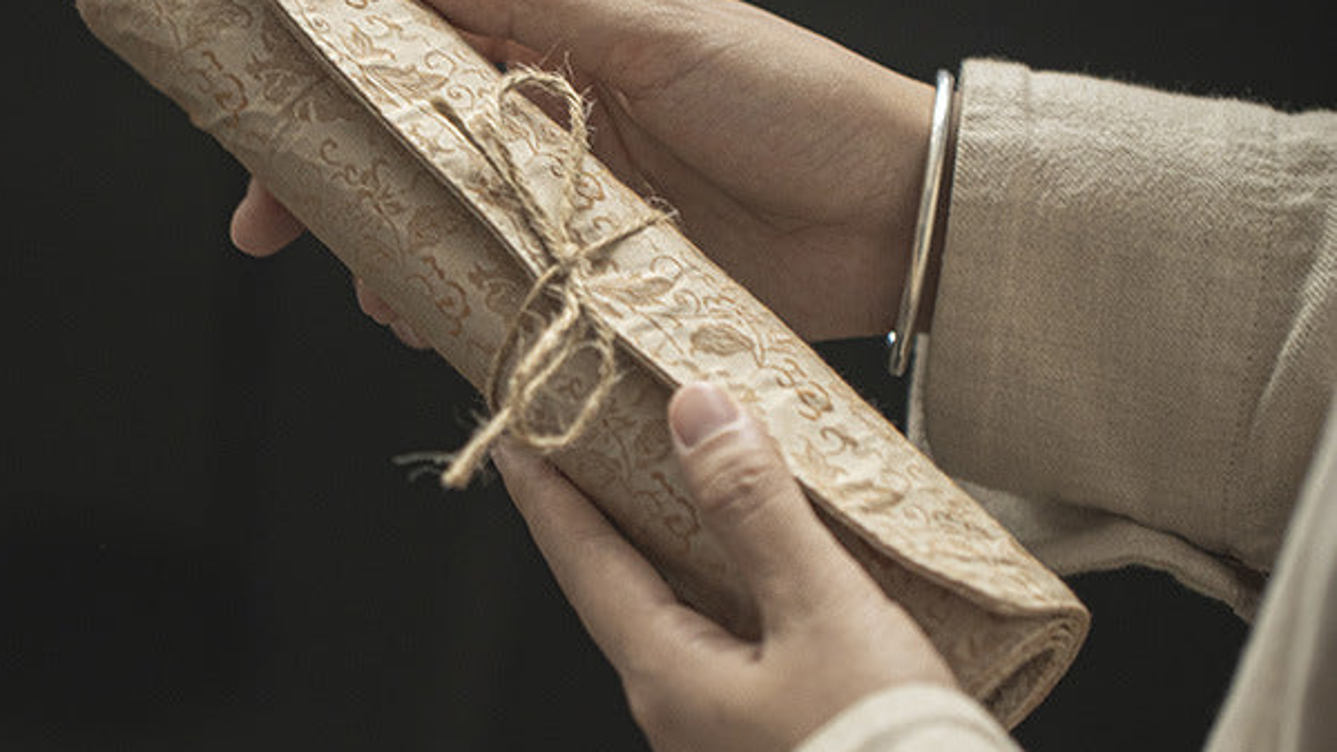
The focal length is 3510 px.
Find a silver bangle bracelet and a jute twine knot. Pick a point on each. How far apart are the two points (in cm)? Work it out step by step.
Silver bangle bracelet: pixel (925, 222), depth ≈ 76.6 cm
Jute twine knot: pixel (550, 282), depth ≈ 71.0 cm
Gap across the image ≈ 8.4 cm
Depth gap = 76.6 - 71.0 = 5.6 cm
Straight-line distance = sqrt(gap across the image^2 + depth gap^2) = sqrt(8.4^2 + 5.6^2) = 10.1 cm
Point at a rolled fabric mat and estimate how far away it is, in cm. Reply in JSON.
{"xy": [541, 262], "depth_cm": 71.1}
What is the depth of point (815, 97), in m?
0.790
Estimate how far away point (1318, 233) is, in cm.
73.6
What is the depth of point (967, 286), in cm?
76.2
